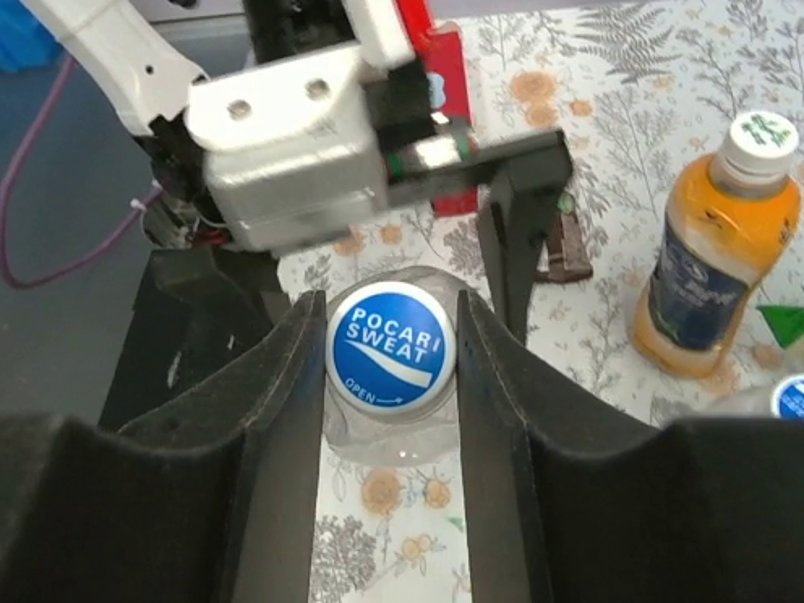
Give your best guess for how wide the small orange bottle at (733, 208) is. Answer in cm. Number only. 5.7
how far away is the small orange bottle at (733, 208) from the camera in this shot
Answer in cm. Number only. 30.6
